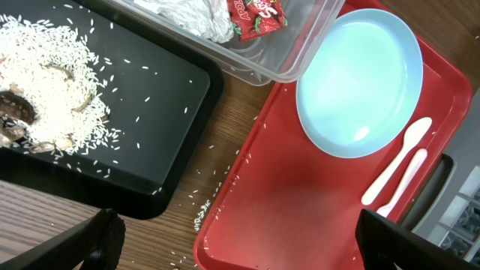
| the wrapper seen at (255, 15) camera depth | 0.226 meters |
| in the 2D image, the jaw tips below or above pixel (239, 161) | below |
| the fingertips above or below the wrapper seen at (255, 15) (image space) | below |
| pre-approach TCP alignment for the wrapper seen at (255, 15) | right by 0.014 meters / up by 0.074 meters |
